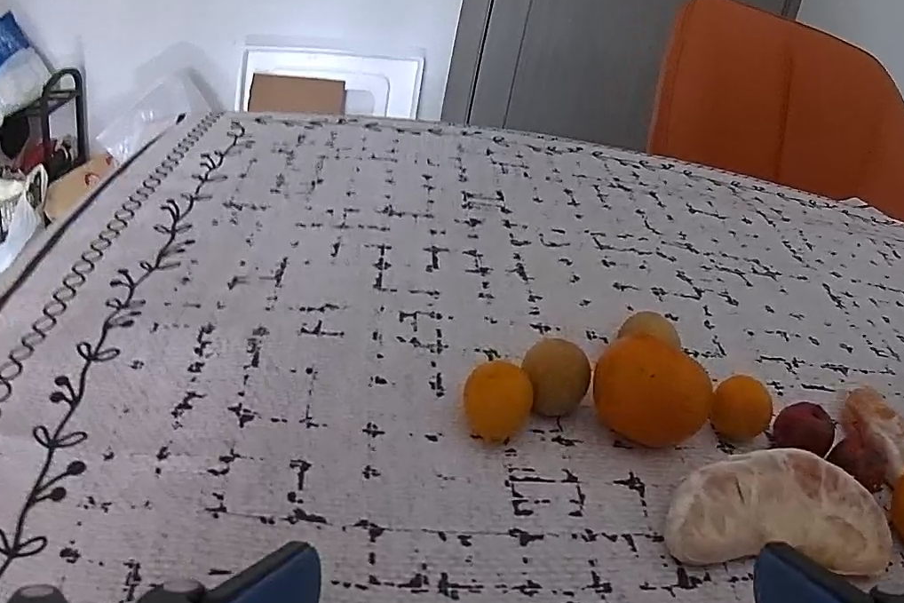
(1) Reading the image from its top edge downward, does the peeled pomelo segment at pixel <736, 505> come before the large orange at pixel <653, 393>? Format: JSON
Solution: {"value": "no"}
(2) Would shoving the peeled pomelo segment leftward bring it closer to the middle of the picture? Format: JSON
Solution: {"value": "yes"}
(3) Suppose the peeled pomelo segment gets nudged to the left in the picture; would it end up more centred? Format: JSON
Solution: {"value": "yes"}
